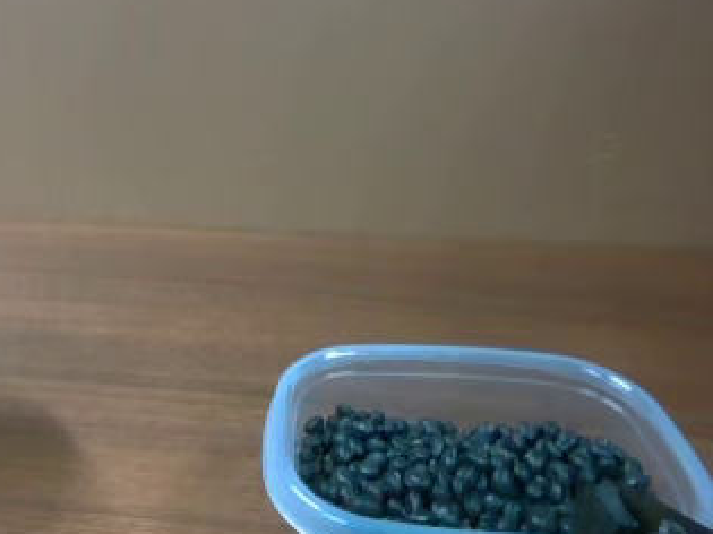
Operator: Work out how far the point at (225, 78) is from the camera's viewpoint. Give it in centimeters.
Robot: 57.4
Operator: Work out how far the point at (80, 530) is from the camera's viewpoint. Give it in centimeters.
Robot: 32.3
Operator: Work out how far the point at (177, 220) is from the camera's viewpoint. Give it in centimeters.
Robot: 62.7
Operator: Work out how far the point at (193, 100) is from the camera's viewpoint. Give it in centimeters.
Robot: 58.0
